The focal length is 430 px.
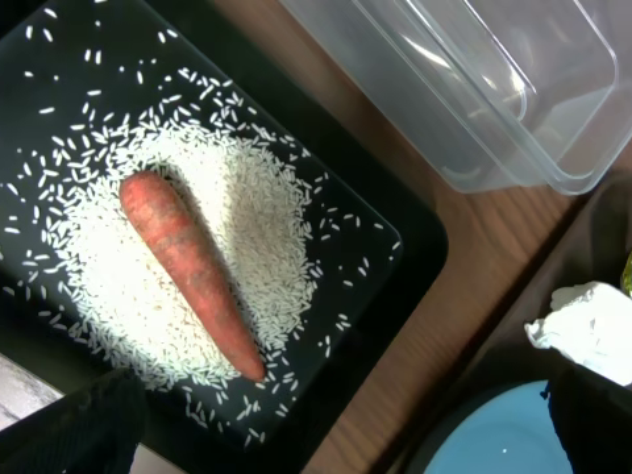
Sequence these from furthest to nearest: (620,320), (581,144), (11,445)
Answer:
(620,320) > (581,144) > (11,445)

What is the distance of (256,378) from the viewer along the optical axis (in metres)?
0.24

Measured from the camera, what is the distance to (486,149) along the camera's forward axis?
22.8 cm

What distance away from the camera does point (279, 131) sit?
0.27 meters

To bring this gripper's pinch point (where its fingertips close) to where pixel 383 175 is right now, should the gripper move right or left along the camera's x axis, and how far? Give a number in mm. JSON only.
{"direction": "right", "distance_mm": 35}

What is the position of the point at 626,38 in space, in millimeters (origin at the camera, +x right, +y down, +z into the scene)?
(188, -120, 245)

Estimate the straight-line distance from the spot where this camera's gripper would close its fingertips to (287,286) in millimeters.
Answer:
167

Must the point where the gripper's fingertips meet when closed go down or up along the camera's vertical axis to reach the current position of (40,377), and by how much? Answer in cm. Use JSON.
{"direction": "down", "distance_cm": 2.9}

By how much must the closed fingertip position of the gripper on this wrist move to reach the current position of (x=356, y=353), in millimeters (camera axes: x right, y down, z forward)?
(19, 37, 165)

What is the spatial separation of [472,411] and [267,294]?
0.504ft

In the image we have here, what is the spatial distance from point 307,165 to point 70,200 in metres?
0.13

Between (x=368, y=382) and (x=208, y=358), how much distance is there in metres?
0.10

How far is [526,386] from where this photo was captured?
28.2cm

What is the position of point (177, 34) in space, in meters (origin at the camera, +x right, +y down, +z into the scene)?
(-0.080, -0.117, 0.252)

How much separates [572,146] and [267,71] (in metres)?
0.18

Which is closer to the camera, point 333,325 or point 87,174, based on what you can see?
point 87,174

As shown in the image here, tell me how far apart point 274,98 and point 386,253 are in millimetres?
120

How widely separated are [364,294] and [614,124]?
0.18m

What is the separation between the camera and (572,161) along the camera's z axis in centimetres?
22.4

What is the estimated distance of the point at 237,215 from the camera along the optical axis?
0.836 ft

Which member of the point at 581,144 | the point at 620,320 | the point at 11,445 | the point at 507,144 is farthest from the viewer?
the point at 620,320

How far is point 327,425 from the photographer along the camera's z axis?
0.767 feet

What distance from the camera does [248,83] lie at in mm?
254

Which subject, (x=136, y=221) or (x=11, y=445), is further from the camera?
(x=136, y=221)

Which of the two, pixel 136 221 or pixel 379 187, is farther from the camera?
pixel 379 187

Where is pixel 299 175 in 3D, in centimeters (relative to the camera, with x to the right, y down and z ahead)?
(-1.0, -3.8, 26.7)

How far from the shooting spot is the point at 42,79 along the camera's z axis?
0.23 m
